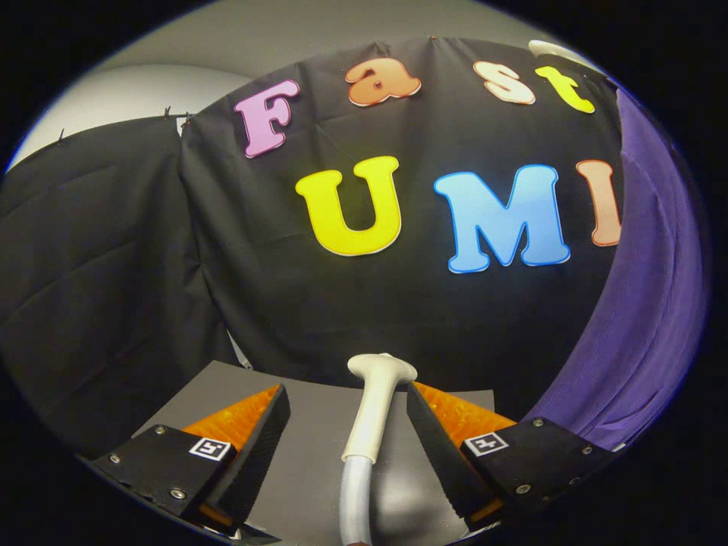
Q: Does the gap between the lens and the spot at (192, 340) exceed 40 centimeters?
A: Yes
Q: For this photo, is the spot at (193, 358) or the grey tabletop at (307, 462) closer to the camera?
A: The grey tabletop at (307, 462)
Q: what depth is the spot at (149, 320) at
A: About 61.8 centimeters
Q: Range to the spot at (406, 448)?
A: About 21.0 centimeters
